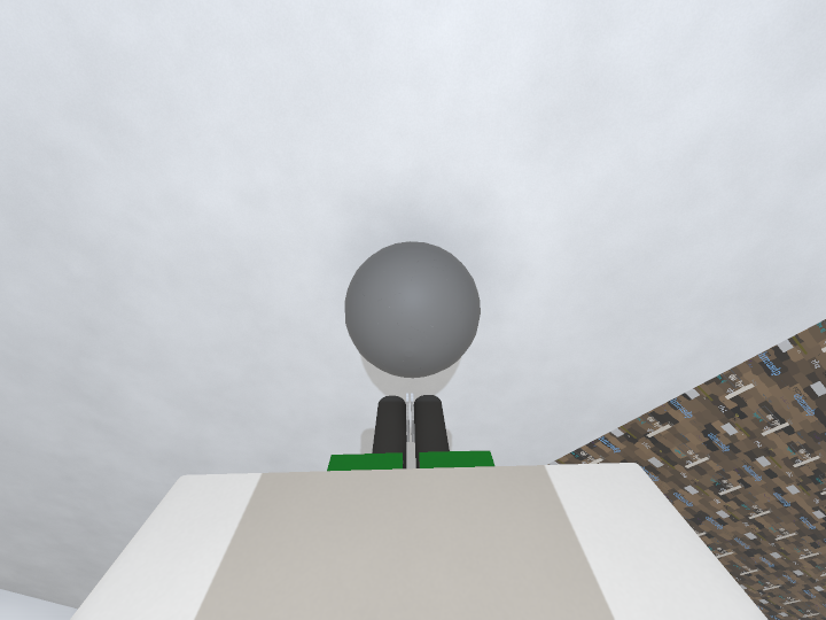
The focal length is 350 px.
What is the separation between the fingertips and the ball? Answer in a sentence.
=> It's 1.5 inches.
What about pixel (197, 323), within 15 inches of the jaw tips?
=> yes
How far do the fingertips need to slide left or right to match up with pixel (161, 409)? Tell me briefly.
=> Estimate: 7.7 inches to the left.
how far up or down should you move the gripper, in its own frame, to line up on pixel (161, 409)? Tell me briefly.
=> Looks like 3.4 inches down.
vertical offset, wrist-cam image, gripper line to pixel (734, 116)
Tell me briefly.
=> Target offset 4.3 inches up.
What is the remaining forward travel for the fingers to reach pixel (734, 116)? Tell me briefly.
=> 2.1 inches in the pointing direction.
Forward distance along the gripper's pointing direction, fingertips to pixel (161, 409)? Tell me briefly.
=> Approximately 4.9 inches.
